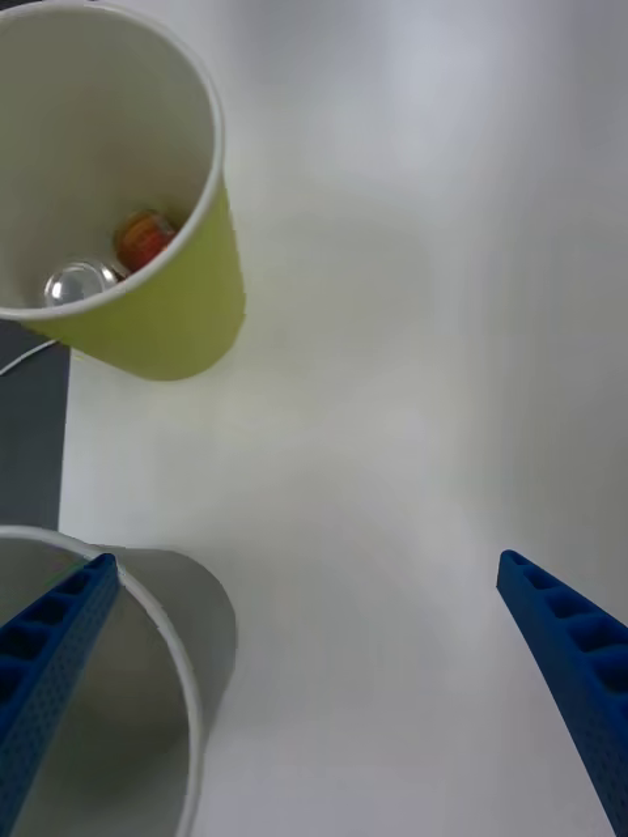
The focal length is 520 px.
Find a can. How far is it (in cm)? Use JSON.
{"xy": [143, 238], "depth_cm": 46.2}
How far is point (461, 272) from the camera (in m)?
0.526
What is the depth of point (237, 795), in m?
0.433
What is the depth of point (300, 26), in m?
0.600
